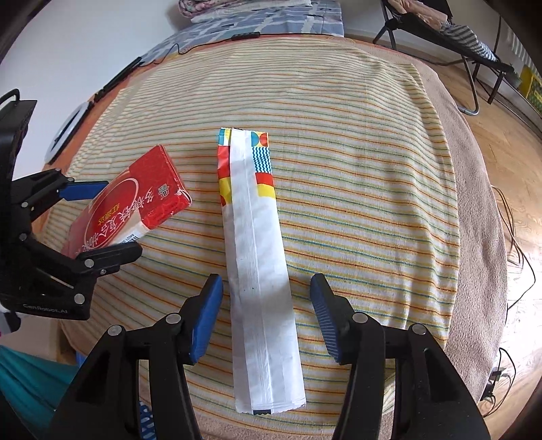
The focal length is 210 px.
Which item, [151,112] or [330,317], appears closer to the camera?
[330,317]

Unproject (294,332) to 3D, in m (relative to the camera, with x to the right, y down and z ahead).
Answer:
(0.015, 0.059, 0.103)

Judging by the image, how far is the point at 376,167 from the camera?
5.78 inches

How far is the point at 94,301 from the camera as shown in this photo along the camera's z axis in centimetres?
14.6

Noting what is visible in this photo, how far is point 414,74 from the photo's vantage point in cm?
18.8

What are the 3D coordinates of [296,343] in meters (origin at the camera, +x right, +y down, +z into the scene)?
(0.016, 0.065, 0.100)

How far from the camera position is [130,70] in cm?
42.7

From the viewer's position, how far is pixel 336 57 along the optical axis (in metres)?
0.211

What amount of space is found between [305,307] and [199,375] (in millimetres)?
90

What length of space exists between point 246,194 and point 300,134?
7.9 centimetres

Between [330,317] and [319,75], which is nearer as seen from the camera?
[330,317]

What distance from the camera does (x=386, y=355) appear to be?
2.44 inches

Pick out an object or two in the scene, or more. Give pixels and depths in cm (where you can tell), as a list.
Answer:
- striped blanket [356, 142]: 15.7 cm
- black cable [210, 42]
- folding chair [451, 37]
- white wrapper [257, 264]: 11.7 cm

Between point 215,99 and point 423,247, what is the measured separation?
10.06 inches

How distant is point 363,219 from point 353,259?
3.0 centimetres

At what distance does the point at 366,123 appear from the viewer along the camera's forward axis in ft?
0.533

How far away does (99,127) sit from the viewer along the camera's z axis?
10.97 inches

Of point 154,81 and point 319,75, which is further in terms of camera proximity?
point 154,81
